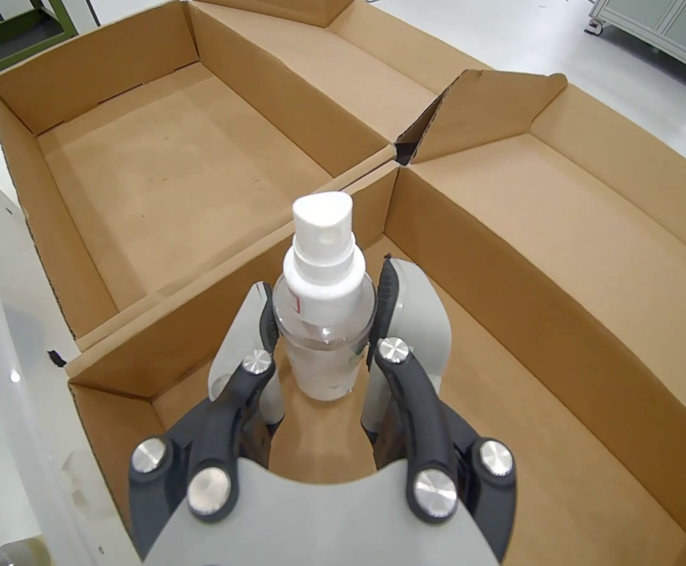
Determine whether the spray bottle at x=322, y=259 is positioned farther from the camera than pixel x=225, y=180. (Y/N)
N
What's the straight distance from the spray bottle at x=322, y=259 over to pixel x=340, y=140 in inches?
7.2 inches
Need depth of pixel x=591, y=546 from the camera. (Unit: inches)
6.1 inches
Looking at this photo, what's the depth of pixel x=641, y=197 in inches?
10.2 inches
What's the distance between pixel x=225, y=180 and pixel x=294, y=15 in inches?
11.0 inches
